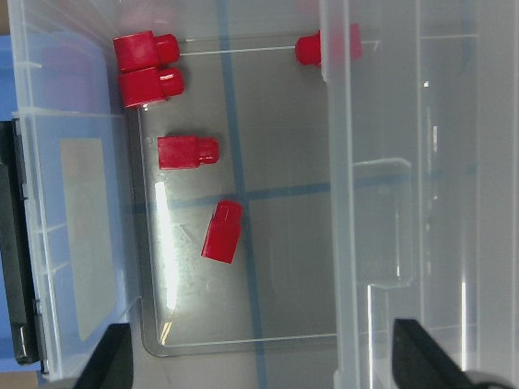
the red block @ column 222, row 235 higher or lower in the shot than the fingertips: Higher.
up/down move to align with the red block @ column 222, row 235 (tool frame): Down 0.026 m.
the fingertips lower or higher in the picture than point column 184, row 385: Higher.
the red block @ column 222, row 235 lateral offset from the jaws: Left 0.018 m.
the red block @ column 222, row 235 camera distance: 0.408 m.
